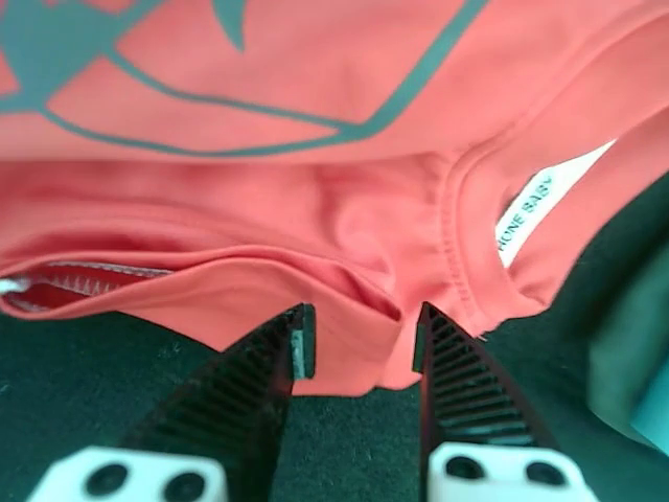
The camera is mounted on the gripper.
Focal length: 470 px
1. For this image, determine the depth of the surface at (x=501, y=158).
0.141 m
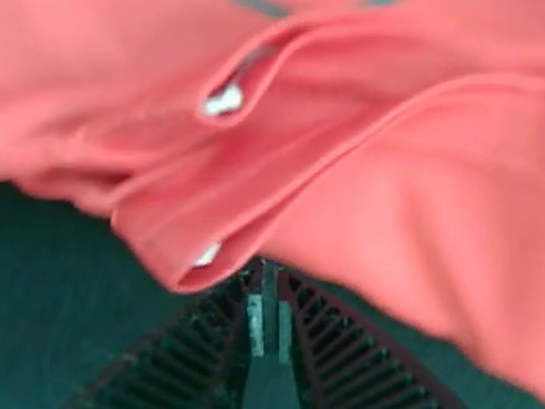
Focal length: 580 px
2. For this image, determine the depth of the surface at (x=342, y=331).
0.108 m
